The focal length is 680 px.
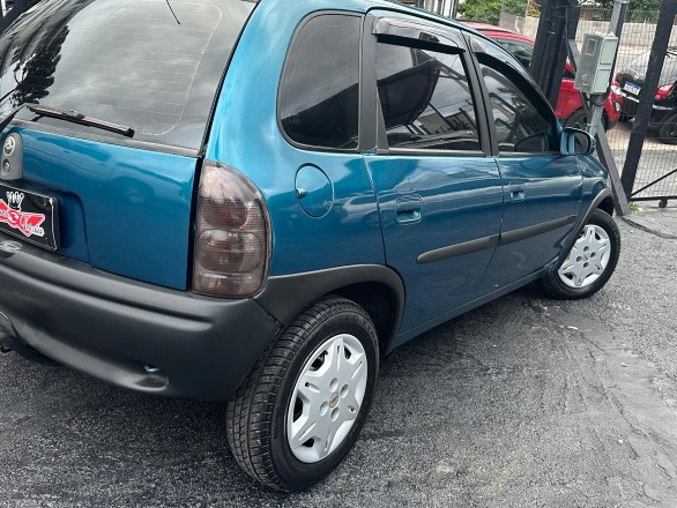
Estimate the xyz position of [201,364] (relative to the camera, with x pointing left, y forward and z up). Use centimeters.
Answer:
(44, 220, -36)

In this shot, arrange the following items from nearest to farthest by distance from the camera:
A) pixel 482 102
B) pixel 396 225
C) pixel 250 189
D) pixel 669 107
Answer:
pixel 250 189 → pixel 396 225 → pixel 482 102 → pixel 669 107

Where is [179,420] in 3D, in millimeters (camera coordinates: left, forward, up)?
(702, 3003, -736)

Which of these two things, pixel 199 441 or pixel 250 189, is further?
pixel 199 441

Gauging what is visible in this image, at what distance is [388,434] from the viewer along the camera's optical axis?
3050mm

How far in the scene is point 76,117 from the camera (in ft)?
7.67

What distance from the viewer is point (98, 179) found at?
223cm

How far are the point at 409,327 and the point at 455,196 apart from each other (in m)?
0.62

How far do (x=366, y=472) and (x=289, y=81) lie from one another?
1.58 m

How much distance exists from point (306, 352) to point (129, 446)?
0.96 m

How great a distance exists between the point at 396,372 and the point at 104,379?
1676mm

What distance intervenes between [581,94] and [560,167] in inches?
135

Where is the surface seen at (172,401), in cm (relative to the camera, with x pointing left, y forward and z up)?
(77, 314, -68)

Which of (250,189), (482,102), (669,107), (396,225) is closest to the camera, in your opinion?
(250,189)

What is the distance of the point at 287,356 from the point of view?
2354mm

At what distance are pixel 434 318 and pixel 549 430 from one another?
727 mm

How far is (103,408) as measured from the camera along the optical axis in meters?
3.03

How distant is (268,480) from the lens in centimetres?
248

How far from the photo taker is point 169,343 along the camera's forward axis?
2169 mm

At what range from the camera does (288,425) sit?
246 cm

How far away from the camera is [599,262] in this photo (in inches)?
185

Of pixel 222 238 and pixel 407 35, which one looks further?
pixel 407 35

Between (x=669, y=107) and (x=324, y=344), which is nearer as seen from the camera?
(x=324, y=344)
